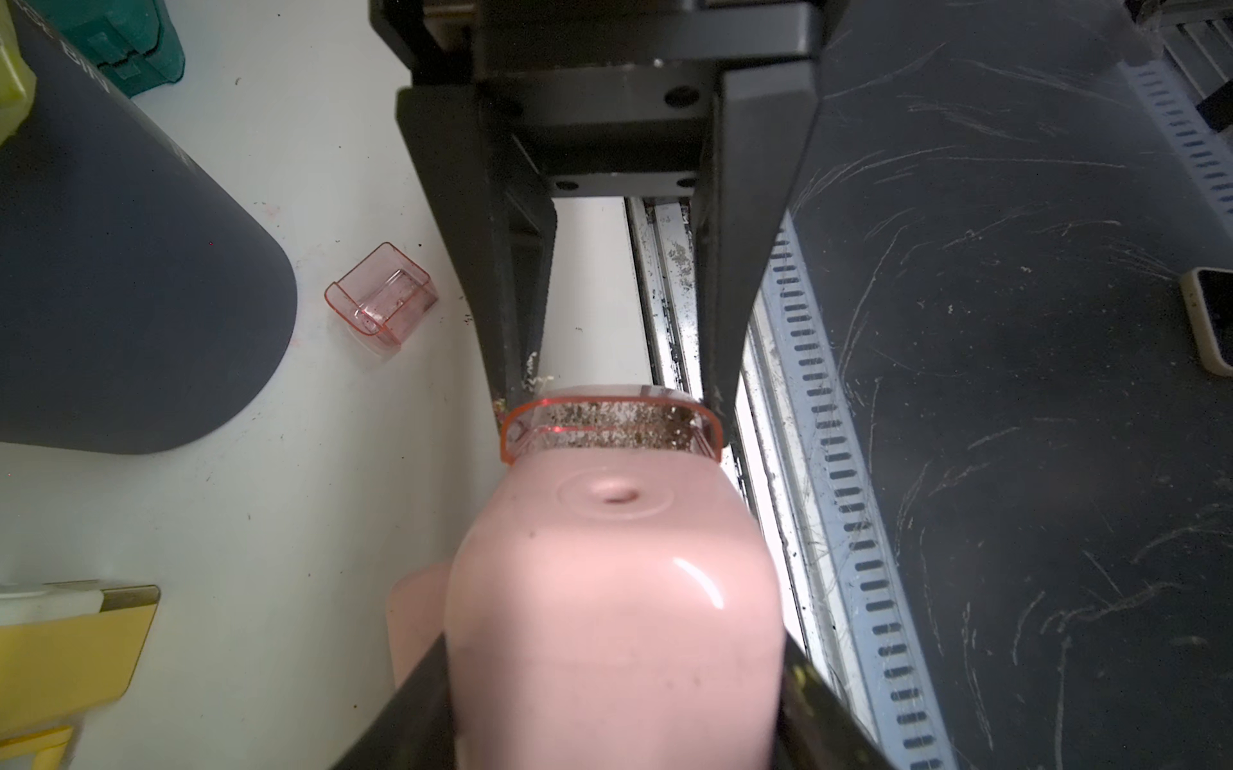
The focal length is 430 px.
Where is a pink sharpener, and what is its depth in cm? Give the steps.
Position in the image: (383, 295)
Edge pixels: (354, 328), (411, 260)
Size in the image = √((411 − 354)² + (328 − 260)²) = 89 px
Real size ≈ 6.7 cm
Depth = focal length × real size / size in the image = 430 × 6.7 / 89 = 32.4 cm
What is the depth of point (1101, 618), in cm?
26.3
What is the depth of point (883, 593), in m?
0.27
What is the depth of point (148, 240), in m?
0.22
